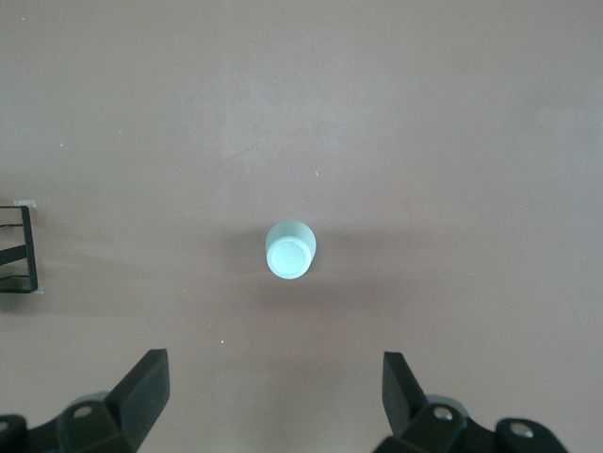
gap fingertips the light blue cup seen at (289, 240)	29.7 centimetres
